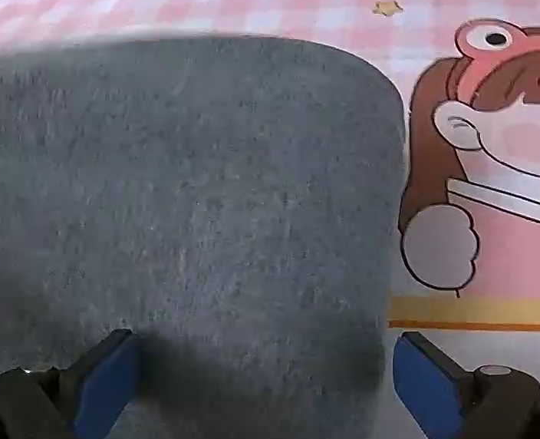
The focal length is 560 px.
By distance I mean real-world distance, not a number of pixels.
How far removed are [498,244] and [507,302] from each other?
0.029 meters

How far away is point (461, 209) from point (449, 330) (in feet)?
0.203

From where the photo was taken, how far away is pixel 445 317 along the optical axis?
0.219 m

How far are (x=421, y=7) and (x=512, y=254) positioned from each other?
20.8 cm

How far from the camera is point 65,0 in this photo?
1.615ft

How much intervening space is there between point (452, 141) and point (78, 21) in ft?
1.105

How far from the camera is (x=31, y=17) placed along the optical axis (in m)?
0.486

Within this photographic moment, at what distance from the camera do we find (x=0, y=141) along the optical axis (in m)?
0.153

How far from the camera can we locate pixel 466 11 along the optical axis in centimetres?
35.1

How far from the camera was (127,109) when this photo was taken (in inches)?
6.09

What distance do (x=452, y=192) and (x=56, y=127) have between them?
0.180m

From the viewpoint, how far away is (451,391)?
3.73 inches

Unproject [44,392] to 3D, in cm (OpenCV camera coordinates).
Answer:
(-3.6, 2.8, 8.5)

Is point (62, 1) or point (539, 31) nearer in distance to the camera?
point (539, 31)

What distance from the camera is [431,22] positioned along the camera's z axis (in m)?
0.349

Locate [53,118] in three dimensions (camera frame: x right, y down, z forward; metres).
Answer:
(-0.062, -0.029, 0.154)

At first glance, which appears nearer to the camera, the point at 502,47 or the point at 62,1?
the point at 502,47

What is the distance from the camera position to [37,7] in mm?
497

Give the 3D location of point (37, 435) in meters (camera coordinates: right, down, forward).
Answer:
(-0.032, 0.030, 0.071)

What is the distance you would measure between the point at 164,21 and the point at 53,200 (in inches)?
11.96
